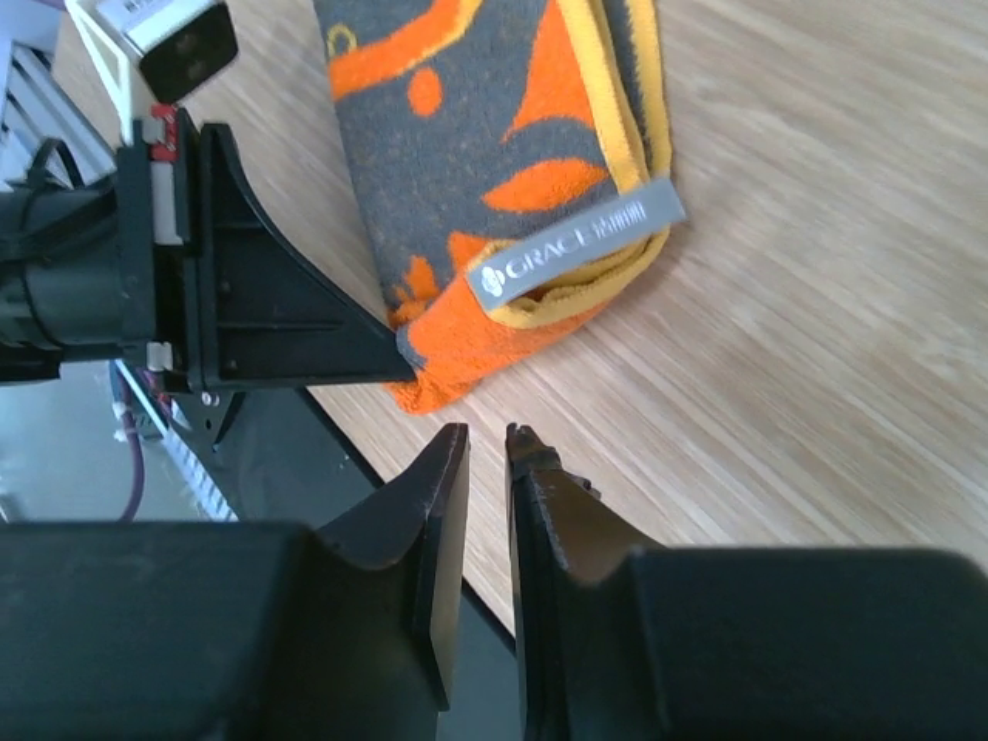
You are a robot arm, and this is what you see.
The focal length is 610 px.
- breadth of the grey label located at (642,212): 1.4 cm
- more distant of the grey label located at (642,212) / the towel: the towel
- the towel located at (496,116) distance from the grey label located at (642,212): 8.1 cm
